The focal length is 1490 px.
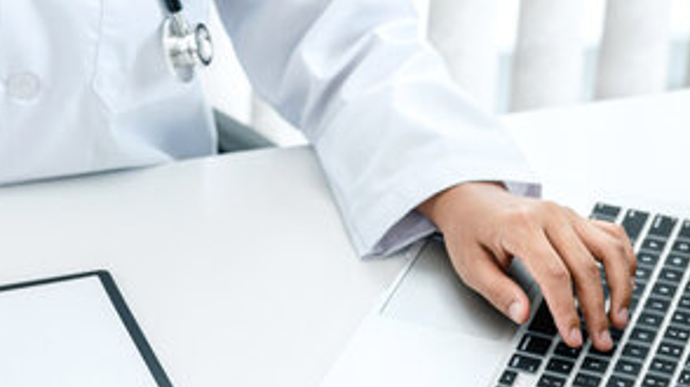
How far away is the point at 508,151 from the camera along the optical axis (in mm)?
1155

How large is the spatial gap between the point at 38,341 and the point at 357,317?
0.22 metres

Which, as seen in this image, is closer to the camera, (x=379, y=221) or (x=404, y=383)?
(x=404, y=383)

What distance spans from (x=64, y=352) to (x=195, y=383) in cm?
9

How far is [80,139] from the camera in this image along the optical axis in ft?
3.97

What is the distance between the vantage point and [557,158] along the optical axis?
125 centimetres

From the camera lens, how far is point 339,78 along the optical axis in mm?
1245

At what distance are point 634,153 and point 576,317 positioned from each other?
1.11 ft

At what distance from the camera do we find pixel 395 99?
119 cm

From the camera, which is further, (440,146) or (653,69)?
(653,69)

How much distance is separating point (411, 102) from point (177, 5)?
0.66ft

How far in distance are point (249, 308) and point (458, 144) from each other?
0.75ft

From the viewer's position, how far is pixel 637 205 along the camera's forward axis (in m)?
1.16

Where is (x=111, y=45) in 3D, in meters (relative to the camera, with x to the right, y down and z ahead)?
(-0.19, -0.12, 1.19)

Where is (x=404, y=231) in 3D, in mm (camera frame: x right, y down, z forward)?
(44, 28, 1115)

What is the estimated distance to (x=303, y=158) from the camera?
1.23m

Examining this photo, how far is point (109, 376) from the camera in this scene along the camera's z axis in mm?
926

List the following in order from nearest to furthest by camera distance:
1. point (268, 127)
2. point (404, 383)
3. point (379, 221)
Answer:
point (404, 383) → point (379, 221) → point (268, 127)

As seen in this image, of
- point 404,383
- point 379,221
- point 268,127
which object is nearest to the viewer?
point 404,383

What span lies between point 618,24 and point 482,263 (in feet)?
4.03

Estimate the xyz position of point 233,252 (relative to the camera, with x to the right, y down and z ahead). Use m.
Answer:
(-0.08, 0.04, 1.09)

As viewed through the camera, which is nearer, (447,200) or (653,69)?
(447,200)

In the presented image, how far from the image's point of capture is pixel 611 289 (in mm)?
997
